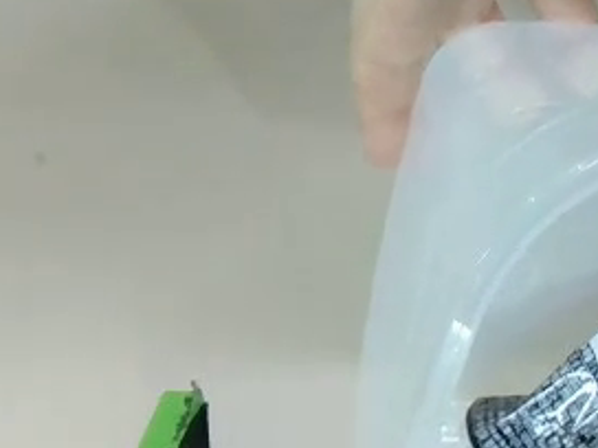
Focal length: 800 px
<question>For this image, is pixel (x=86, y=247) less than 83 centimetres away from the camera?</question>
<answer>yes</answer>
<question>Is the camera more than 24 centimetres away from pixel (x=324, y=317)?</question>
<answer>yes</answer>
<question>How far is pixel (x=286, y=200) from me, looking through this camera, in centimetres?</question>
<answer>Depth: 35.1 centimetres.</answer>
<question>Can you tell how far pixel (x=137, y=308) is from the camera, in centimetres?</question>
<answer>I'd estimate 36.9 centimetres.</answer>
